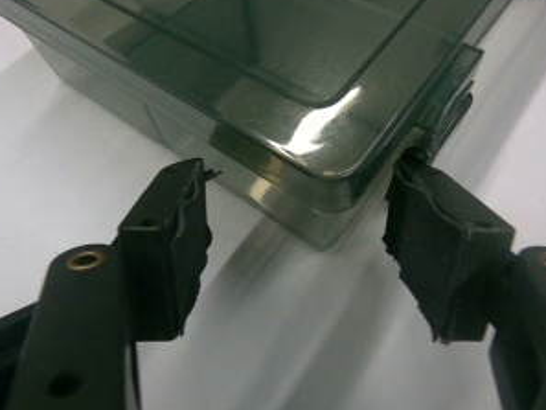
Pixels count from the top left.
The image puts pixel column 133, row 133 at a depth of six inches.
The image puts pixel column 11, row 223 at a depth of five inches.
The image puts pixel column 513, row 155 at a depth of five inches.
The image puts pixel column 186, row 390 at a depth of four inches.
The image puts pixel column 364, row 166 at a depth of three inches.
